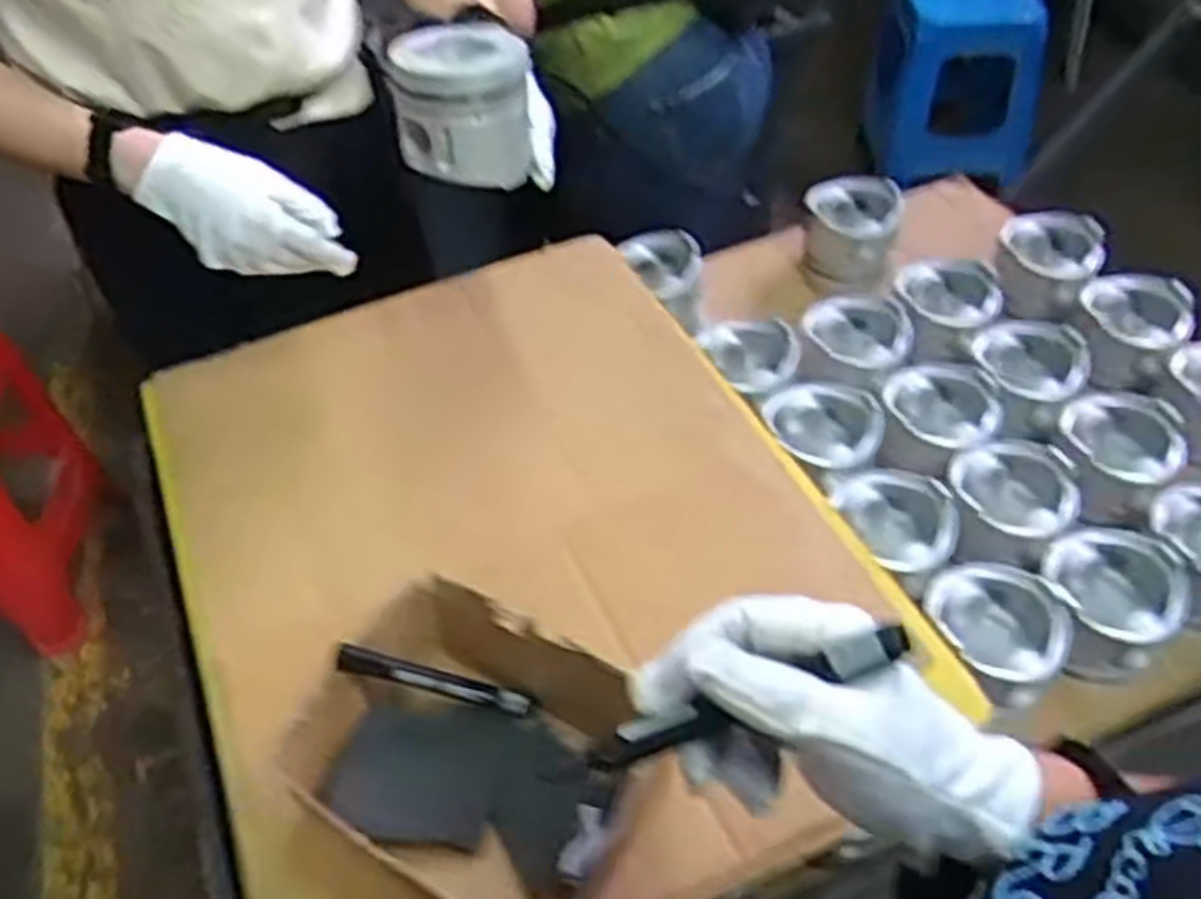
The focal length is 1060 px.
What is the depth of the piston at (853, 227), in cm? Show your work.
Endpoints: (852, 175), (852, 292)
True span ≈ 13.4 cm
Span in pixels = 292 - 175 = 117 px
Depth = focal length × true span / span in pixels = 1060 × 13.4 / 117 = 121.4 cm
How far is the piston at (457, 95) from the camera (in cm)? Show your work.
Endpoints: (459, 21), (459, 186)
True span ≈ 12.9 cm
Span in pixels = 186 - 21 = 165 px
Depth = focal length × true span / span in pixels = 1060 × 12.9 / 165 = 82.9 cm
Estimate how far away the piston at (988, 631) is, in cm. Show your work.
Endpoints: (925, 611), (1068, 611)
True span ≈ 11.2 cm
Span in pixels = 1068 - 925 = 143 px
Depth = focal length × true span / span in pixels = 1060 × 11.2 / 143 = 83.0 cm
